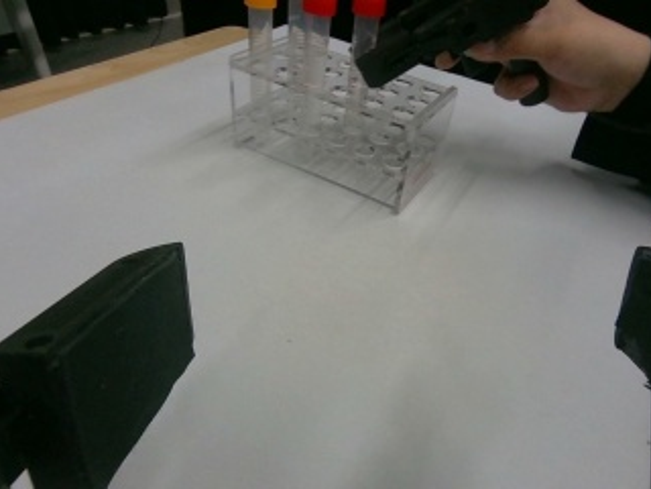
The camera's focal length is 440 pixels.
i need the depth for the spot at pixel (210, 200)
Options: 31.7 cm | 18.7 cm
31.7 cm
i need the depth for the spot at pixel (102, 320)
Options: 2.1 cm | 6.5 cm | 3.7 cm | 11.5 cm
6.5 cm
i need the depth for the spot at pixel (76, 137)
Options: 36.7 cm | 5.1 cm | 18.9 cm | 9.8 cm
36.7 cm
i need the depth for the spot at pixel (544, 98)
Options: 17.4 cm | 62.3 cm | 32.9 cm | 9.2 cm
32.9 cm
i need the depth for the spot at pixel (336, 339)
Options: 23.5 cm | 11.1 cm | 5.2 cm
23.5 cm
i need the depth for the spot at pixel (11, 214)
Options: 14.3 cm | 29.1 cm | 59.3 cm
29.1 cm
